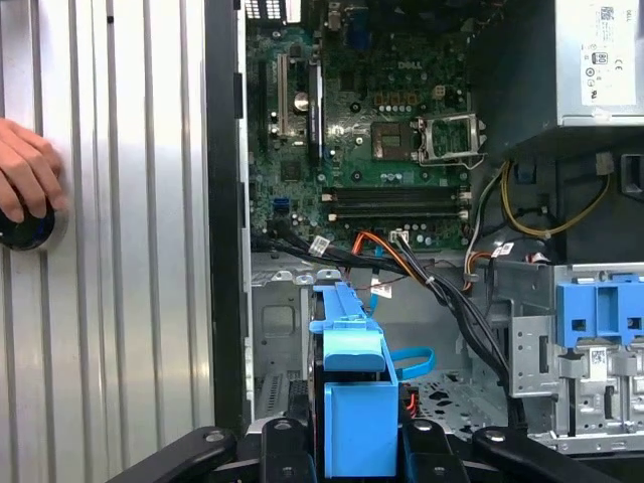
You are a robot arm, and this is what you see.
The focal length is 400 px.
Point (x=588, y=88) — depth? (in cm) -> 30.0 centimetres.
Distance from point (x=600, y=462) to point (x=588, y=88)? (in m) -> 0.283 metres.
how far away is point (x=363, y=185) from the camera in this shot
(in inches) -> 17.2 inches.
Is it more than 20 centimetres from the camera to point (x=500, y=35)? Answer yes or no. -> Yes.
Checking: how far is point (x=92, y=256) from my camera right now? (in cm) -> 44.4 centimetres.
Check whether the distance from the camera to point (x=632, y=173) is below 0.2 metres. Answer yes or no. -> No.
